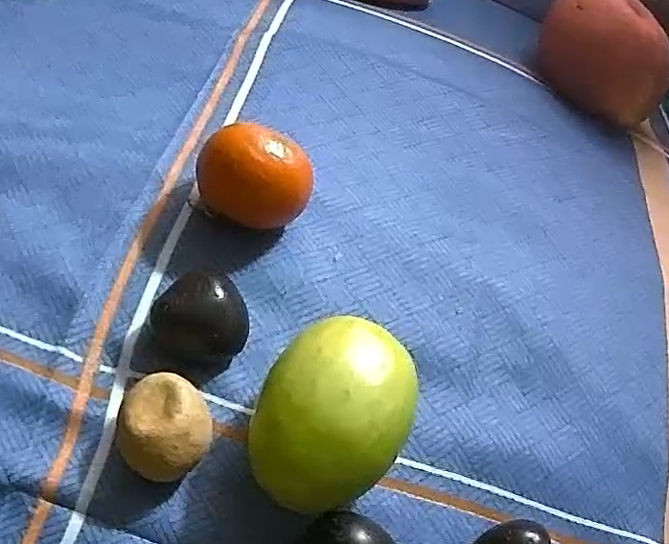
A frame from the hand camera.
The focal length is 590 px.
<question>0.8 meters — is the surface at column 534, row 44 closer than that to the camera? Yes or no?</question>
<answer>yes</answer>
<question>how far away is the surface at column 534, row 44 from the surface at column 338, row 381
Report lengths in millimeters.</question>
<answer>about 285 millimeters</answer>
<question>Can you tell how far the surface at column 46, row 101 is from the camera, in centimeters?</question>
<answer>about 20.6 centimeters</answer>
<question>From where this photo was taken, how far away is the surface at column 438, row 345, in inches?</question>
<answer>about 7.3 inches</answer>
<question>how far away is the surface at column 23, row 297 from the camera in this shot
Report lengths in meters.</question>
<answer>about 0.159 meters</answer>
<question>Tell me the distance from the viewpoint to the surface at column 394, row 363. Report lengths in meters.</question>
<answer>about 0.144 meters</answer>
